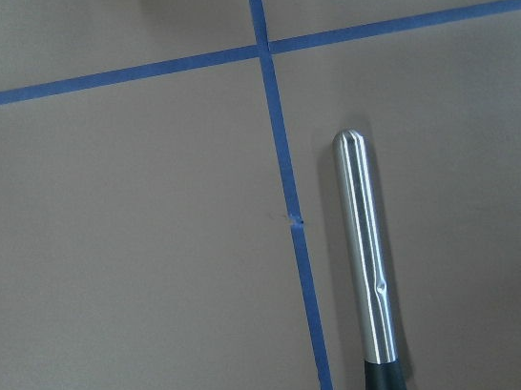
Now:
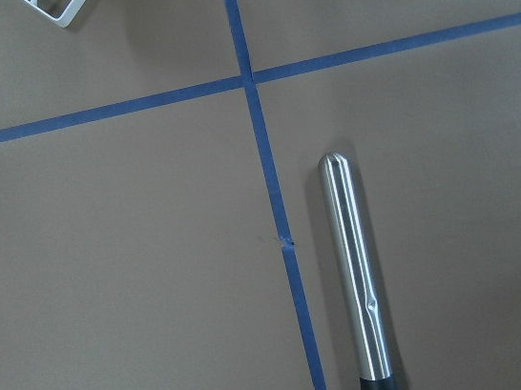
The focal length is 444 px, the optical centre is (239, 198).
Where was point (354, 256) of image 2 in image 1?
[365, 238]
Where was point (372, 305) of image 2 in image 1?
[381, 288]
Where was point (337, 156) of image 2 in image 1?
[353, 133]
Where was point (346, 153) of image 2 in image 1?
[362, 130]
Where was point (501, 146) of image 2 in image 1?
out of view
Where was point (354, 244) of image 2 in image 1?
[366, 225]
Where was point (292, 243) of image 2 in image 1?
[301, 222]
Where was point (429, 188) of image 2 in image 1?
[445, 171]
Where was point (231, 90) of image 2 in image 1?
[246, 59]
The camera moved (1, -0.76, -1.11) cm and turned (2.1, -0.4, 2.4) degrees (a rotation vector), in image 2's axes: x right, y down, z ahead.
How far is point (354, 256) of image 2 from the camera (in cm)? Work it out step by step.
In image 1: (365, 238)
Lens distortion: small
With the camera's turn undone = (365, 238) rotated by (-2.1, 0.4, -2.4) degrees = (371, 249)
Parallax in x = 371 - 354 = 17 px
Pixels from centre = 371 - 239 = 132 px
Depth = (focal length · move right - pixels from centre · move ahead) / parallax = (444 · 1 - 132 · (-1.11)) / 17 = (444 - (-146.52)) / 17 = 590.52 / 17 = 34.7 cm
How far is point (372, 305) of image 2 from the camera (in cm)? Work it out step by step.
In image 1: (381, 288)
Lens distortion: small
With the camera's turn undone = (381, 288) rotated by (-2.1, 0.4, -2.4) degrees = (390, 299)
Parallax in x = 390 - 372 = 18 px
Pixels from centre = 390 - 239 = 151 px
Depth = (focal length · move right - pixels from centre · move ahead) / parallax = (444 · 1 - 151 · (-1.11)) / 18 = (444 - (-167.61)) / 18 = 611.61 / 18 = 34.0 cm
